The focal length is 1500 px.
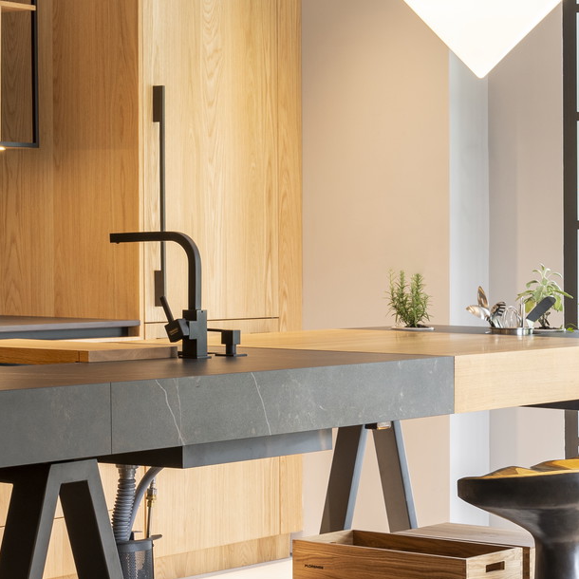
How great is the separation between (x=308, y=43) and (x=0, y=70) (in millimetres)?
1272

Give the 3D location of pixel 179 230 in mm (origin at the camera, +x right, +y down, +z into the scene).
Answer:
(-386, -209, 5308)

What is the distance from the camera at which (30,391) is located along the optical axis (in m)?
2.25

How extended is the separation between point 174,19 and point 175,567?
1.93m

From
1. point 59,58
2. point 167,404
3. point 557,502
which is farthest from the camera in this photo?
point 59,58

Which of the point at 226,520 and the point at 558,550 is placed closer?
the point at 558,550

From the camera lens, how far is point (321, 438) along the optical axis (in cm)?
287

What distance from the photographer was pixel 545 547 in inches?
123

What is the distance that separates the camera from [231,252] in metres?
5.51

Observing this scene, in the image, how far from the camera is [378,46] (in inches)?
223

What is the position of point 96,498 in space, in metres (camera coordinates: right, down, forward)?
(-0.33, 0.35, 2.53)

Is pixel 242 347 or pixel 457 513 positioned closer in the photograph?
pixel 242 347

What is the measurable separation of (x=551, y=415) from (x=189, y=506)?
1.37 m

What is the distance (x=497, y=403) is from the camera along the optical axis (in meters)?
3.23

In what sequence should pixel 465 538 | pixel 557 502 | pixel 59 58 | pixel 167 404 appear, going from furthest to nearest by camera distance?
1. pixel 59 58
2. pixel 465 538
3. pixel 557 502
4. pixel 167 404

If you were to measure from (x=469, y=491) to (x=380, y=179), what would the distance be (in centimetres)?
269

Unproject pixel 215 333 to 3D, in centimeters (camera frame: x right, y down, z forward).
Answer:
(-26, 15, 523)

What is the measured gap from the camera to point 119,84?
5172mm

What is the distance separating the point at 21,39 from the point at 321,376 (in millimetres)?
3017

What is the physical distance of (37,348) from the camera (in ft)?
9.50

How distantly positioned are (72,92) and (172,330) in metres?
2.52

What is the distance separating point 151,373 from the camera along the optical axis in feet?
8.35

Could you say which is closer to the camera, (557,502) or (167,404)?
(167,404)
